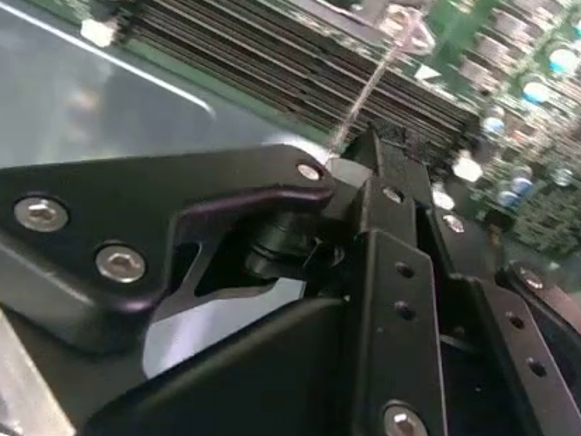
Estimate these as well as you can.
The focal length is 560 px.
[request] Give the 3D distance separating the thin locking lever near x=370, y=83 and the spot at x=428, y=362. Report lengths in mm.
[reply] 157
[request] Distance of the spot at x=92, y=317 from the lens? Report lengths in mm.
[reply] 68
[request] Taking the spot at x=189, y=182 as the closer one, how much farther is the thin locking lever near x=370, y=83? Report lengths in mm.
[reply] 121
